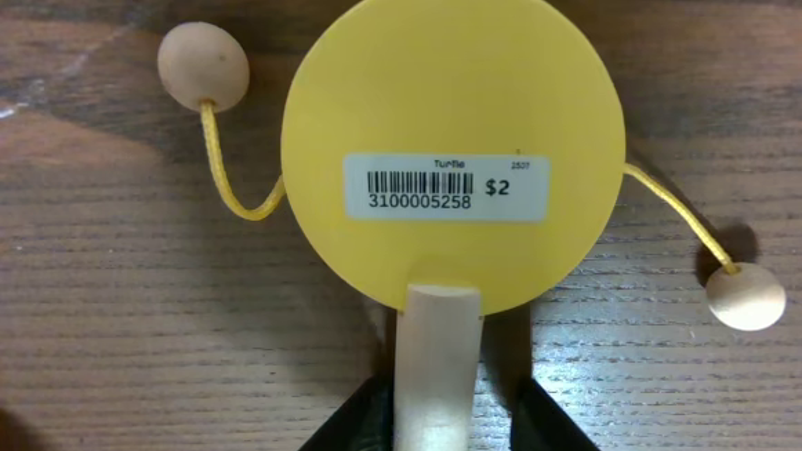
How long is the barcode label at [418, 186] in actual size? Roughly is fine. Write numbers in words.

Twenty-nine millimetres.

how far away is the barcode label at [418, 186] from the camera in this shot
Roughly is fine. Write numbers in words.

Sixty-four millimetres.

